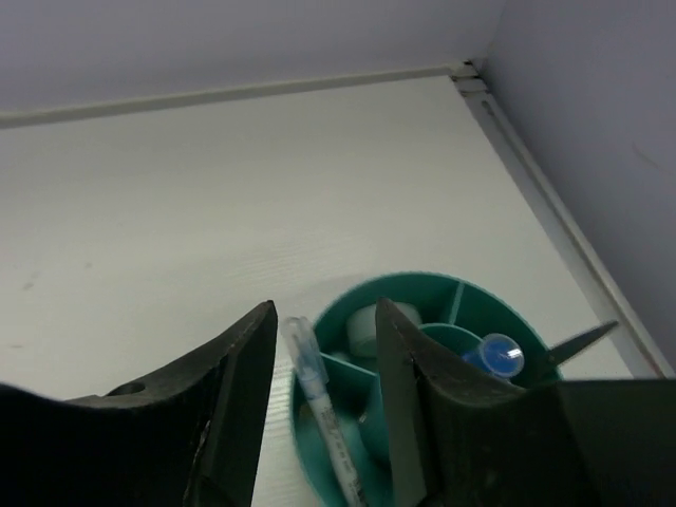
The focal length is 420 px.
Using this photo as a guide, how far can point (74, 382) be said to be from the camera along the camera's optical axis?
0.292 metres

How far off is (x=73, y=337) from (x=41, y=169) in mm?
186

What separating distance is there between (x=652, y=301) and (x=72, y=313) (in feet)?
1.589

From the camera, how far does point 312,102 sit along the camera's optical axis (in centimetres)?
47.1

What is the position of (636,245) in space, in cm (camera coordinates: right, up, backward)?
(26.8, 1.0, -37.3)

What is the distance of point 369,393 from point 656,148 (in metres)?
0.316

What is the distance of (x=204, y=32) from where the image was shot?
43.0cm

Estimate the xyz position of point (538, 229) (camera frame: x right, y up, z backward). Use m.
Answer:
(0.188, 0.025, -0.394)

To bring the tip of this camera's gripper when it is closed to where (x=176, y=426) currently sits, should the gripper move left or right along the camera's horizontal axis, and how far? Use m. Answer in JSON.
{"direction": "left", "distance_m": 0.017}

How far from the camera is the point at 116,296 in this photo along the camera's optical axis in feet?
1.082

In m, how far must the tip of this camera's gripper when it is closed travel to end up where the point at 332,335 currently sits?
0.125

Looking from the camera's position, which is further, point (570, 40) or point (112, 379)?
point (570, 40)

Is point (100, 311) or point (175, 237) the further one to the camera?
point (175, 237)

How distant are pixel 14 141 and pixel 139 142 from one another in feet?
0.399

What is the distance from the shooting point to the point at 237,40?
1.465 feet

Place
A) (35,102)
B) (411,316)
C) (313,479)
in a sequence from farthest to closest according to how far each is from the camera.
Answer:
(35,102) → (411,316) → (313,479)

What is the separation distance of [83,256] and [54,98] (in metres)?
0.218

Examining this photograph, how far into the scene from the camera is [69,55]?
0.415m

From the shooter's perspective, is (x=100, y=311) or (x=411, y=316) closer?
(x=411, y=316)

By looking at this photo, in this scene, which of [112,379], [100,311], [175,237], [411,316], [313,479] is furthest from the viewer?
[175,237]

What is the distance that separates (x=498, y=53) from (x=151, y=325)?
0.500 metres

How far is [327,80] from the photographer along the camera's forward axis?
502mm

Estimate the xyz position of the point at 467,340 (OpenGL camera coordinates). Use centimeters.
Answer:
(6.3, -4.2, -20.8)

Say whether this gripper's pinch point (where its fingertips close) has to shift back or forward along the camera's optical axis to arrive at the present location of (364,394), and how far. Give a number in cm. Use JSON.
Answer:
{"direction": "forward", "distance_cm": 9.0}

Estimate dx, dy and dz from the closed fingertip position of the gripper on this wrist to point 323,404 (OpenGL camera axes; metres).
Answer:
(-0.003, -0.055, -0.059)

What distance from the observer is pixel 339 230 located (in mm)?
378

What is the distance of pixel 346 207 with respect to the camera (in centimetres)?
39.3
